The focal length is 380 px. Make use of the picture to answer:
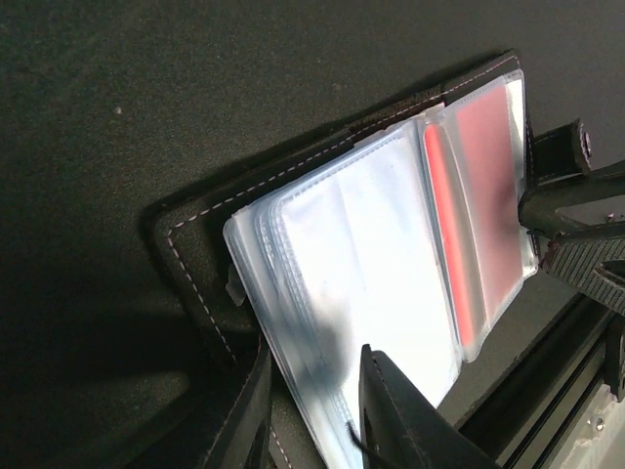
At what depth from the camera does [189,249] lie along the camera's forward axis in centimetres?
8.3

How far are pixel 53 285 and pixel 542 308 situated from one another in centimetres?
22.2

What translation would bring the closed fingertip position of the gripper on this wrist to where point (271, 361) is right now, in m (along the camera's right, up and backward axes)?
(-0.011, 0.003, 0.002)

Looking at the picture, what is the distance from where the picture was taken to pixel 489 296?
15.1 cm

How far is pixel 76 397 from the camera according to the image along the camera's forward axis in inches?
2.90

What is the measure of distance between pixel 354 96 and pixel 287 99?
2.3 centimetres

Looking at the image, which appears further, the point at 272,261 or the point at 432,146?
the point at 432,146

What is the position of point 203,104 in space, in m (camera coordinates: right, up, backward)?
(-0.024, 0.029, -0.082)

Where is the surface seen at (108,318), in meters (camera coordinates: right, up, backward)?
(-0.041, -0.016, -0.076)

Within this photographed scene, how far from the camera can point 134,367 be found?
80 mm

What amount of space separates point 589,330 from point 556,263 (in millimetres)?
173

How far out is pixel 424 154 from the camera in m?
0.112

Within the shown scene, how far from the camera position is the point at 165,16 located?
0.075 m

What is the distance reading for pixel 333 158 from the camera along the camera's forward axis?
4.04 inches

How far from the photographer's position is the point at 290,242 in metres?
0.083

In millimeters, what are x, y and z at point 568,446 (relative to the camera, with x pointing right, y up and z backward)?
(169, -138, -250)

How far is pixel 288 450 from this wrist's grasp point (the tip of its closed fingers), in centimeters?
2.8

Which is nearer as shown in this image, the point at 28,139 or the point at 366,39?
the point at 28,139

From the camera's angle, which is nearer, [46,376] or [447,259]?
[46,376]

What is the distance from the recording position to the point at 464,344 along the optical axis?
0.141 m

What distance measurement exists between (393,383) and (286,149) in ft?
0.195

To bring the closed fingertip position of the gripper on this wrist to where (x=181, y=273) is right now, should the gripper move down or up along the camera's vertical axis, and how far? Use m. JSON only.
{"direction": "up", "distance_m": 0.025}

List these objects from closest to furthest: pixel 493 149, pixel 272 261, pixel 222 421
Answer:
pixel 222 421
pixel 272 261
pixel 493 149

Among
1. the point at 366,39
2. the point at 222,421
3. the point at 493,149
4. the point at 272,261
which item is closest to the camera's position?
the point at 222,421

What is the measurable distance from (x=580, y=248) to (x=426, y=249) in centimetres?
5.9

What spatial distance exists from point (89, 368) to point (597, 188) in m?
0.182

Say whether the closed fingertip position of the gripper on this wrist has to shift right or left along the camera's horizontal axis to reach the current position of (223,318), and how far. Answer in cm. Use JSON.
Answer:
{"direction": "left", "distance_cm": 2.2}
